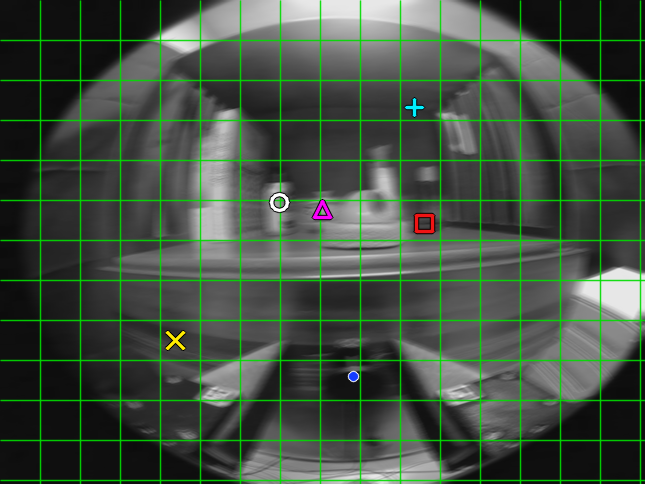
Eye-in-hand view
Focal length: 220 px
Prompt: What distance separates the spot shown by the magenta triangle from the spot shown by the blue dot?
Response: about 12.2 inches

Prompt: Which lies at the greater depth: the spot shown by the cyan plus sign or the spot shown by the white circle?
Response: the spot shown by the cyan plus sign

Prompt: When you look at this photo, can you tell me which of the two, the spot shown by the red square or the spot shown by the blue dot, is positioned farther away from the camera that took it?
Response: the spot shown by the red square

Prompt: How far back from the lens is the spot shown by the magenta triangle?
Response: about 14.7 inches

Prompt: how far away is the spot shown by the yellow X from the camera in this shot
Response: about 6.2 inches

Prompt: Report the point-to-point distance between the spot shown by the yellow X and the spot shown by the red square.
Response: about 14.9 inches

